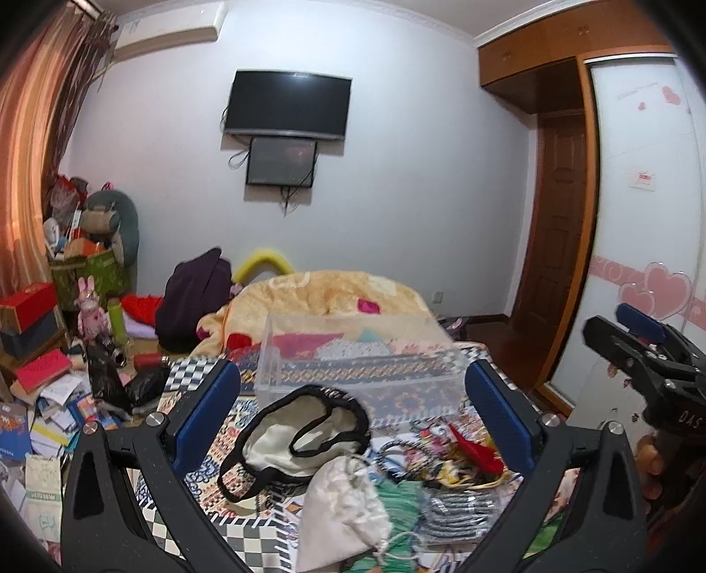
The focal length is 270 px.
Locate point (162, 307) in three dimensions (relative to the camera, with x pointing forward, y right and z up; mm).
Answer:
(752, -650, -78)

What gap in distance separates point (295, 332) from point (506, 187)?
2.261 meters

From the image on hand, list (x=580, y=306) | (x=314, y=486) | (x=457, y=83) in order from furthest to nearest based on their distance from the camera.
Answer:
1. (x=457, y=83)
2. (x=580, y=306)
3. (x=314, y=486)

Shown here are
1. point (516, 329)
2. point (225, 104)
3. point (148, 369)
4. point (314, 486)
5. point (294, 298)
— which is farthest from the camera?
point (516, 329)

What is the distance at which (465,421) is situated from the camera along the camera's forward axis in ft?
0.994

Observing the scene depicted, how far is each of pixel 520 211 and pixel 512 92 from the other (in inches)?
42.43

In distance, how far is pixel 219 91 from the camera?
1.208 metres

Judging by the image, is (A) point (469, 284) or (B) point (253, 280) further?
(A) point (469, 284)

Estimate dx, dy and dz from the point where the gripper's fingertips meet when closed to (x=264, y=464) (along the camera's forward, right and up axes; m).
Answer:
(0.068, -0.082, -0.130)

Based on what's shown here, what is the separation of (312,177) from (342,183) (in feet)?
0.671

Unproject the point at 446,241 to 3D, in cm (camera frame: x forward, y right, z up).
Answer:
(193.4, 69.3, 32.4)

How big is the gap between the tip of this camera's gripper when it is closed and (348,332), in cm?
28.7

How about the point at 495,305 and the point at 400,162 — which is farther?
the point at 495,305

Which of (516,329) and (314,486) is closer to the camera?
(314,486)

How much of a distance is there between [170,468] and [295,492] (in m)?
0.217

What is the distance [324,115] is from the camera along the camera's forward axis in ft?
4.530

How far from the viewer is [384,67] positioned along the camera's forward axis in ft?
4.620

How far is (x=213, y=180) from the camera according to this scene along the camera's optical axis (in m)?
1.393

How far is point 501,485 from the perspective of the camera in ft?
0.648

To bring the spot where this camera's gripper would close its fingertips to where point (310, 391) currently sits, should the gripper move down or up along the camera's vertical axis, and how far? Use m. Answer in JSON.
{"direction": "down", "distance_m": 0.061}

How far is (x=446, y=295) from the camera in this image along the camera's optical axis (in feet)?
6.854

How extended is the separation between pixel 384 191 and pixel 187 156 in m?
1.294

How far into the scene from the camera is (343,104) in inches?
54.58

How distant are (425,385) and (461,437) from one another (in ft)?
0.240

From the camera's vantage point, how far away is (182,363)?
346mm

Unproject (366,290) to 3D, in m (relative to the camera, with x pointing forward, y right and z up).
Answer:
(0.982, 0.045, -0.021)

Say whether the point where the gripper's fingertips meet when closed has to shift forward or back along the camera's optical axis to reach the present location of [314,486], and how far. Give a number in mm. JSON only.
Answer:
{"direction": "forward", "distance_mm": 39}
